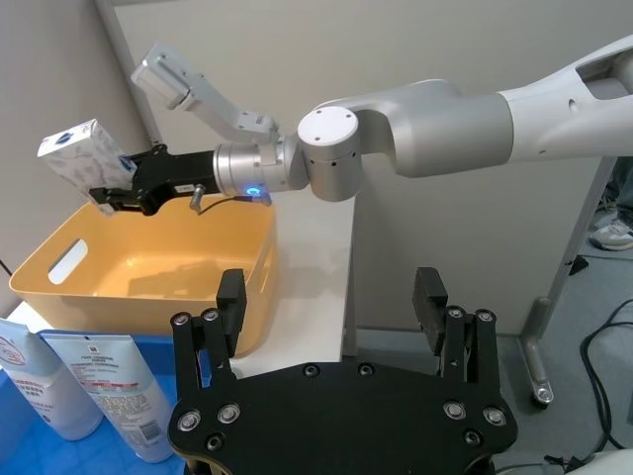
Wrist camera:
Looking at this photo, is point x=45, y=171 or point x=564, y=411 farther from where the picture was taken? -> point x=564, y=411
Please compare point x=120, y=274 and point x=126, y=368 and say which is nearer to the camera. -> point x=126, y=368
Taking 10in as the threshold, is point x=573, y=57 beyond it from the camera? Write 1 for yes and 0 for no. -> 1
